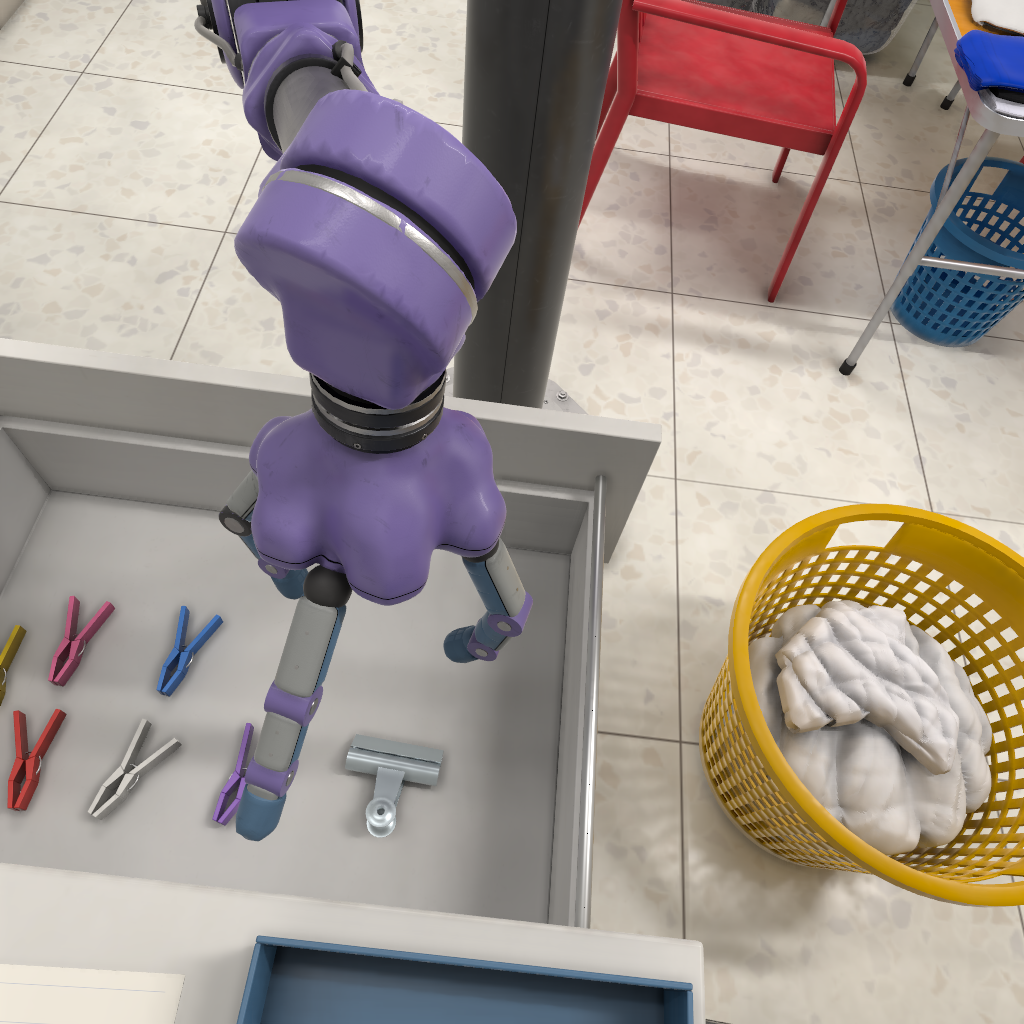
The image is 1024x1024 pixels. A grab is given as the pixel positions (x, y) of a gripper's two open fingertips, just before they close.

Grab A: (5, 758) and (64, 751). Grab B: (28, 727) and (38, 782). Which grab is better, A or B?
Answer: A

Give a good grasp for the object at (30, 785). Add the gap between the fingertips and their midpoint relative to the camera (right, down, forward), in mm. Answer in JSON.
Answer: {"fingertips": [[3, 761], [60, 759]], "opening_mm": 42, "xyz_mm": [-378, 195, 606]}

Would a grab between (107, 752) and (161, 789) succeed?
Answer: Yes

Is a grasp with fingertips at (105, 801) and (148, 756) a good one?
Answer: No

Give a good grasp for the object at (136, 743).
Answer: [[111, 761], [153, 787]]

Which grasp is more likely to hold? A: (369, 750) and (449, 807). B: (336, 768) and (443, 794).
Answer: B

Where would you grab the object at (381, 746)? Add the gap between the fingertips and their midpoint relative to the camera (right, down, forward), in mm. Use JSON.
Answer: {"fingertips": [[359, 793], [457, 764]], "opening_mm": 80, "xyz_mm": [-83, 215, 621]}

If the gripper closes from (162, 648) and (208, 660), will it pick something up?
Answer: Yes

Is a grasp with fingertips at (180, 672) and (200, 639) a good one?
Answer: No

